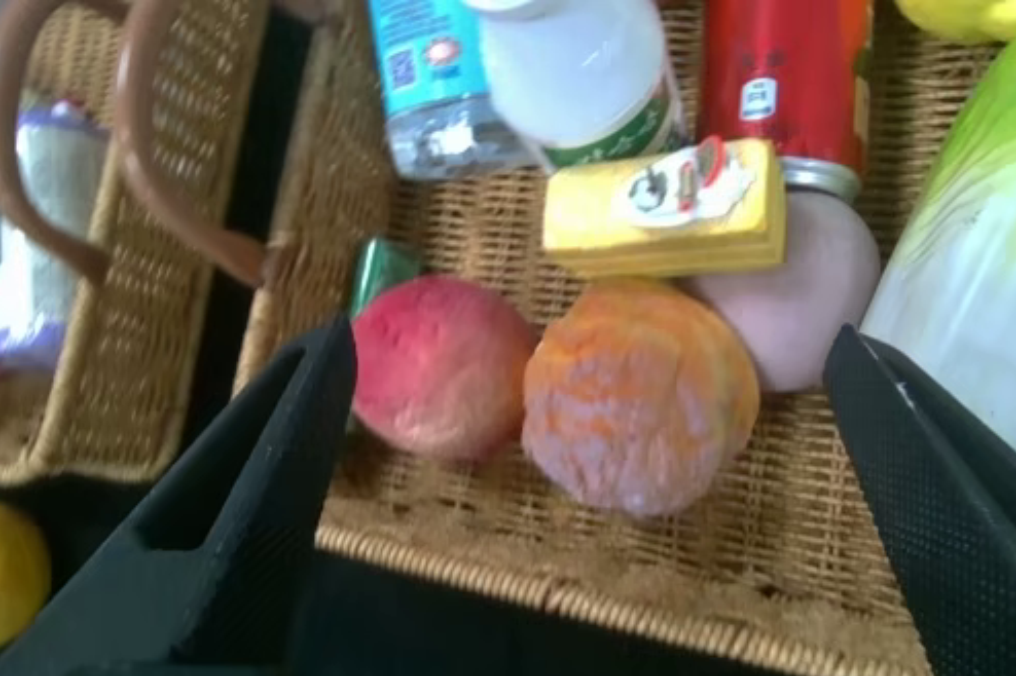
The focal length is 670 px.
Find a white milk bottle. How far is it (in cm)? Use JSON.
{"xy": [574, 52], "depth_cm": 16.1}
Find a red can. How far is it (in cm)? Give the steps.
Position in the image: (784, 85)
Opposite edges: (701, 93), (866, 100)
Apparent size = √((866 − 701)² + (100 − 93)²) = 165 px
Actual size ≈ 5.1 cm
Distance from the camera = focal length × actual size / apparent size = 670 × 5.1 / 165 = 20.7 cm
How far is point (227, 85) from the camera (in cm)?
34.2
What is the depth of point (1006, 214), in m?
0.17
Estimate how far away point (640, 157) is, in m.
0.20
